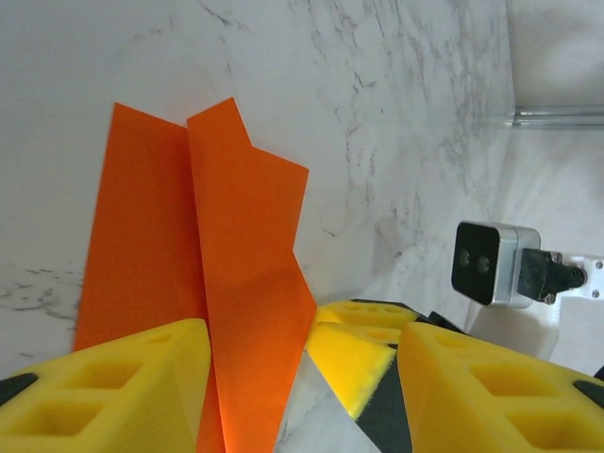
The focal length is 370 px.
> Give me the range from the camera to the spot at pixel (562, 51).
Depth: 56.0 cm.
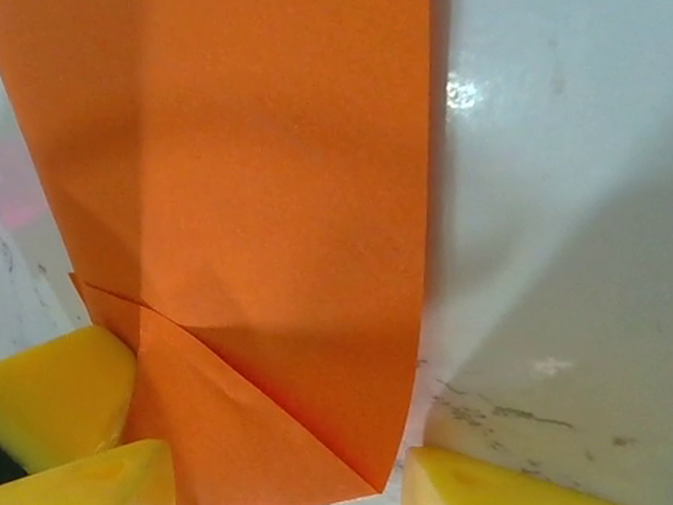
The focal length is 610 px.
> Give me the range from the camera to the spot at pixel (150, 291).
Depth: 12.2 cm.
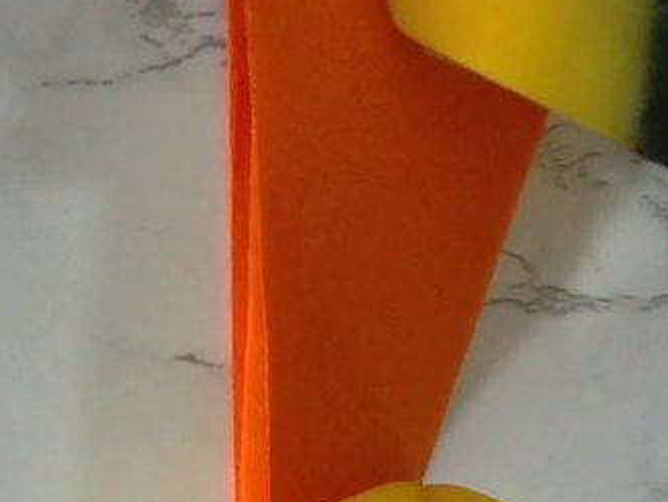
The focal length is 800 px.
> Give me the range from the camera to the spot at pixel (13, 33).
Depth: 7.2 cm.
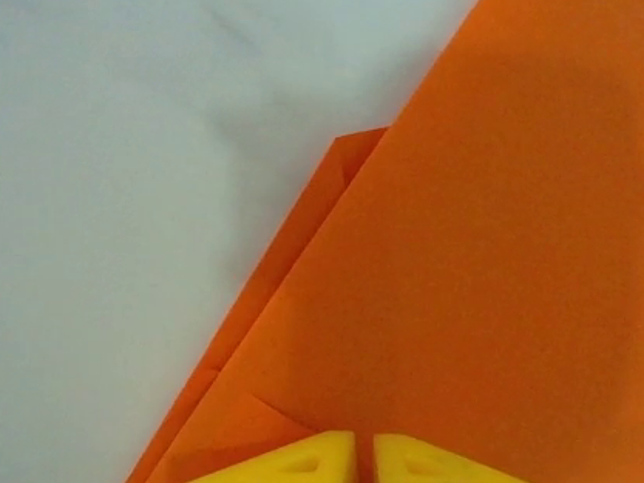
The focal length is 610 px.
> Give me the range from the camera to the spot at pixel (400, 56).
Depth: 8.8 cm.
